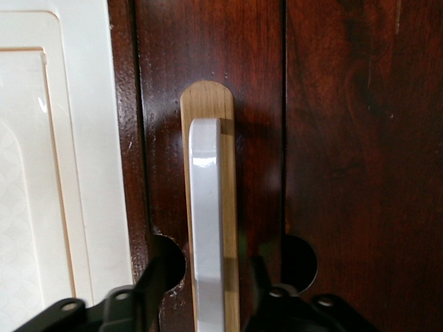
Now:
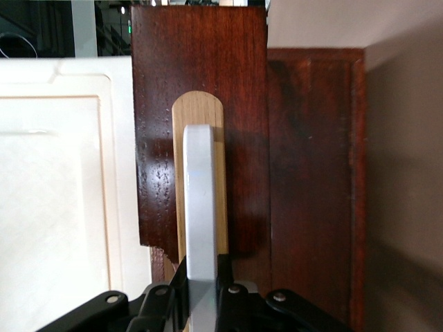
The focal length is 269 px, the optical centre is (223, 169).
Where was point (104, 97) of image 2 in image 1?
[50, 51]
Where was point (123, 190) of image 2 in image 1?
[89, 198]
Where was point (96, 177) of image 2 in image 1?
[49, 177]
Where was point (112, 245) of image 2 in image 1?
[78, 275]
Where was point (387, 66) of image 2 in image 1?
out of view
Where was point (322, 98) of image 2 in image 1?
[419, 46]
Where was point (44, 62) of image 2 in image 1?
out of view
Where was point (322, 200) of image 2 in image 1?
[404, 219]
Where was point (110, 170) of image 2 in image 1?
[68, 167]
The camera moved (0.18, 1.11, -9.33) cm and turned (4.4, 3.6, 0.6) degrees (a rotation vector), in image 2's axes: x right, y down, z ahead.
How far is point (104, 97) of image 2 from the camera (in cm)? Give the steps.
Match in image 1: (50, 51)
Lens distortion: small
Corrected for the turn = (50, 51) rotated by (-4.4, -3.6, -0.6) degrees = (30, 72)
Parallax in x = 30 - 104 = -74 px
Pixels from centre = 30 - 223 = -193 px
Depth = (focal length · move right - pixels from centre · move ahead) / parallax = (269 · 0.18 - (-193) · (-9.33)) / (-74) = (48.42 - 1800.69) / (-74) = -1752.27 / (-74) = 23.7 cm
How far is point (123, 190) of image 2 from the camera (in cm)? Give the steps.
Match in image 1: (89, 198)
Lens distortion: small
Corrected for the turn = (89, 198) rotated by (-4.4, -3.6, -0.6) degrees = (66, 222)
Parallax in x = 66 - 123 = -57 px
Pixels from centre = 66 - 223 = -157 px
Depth = (focal length · move right - pixels from centre · move ahead) / parallax = (269 · 0.18 - (-157) · (-9.33)) / (-57) = (48.42 - 1464.81) / (-57) = -1416.39 / (-57) = 24.8 cm
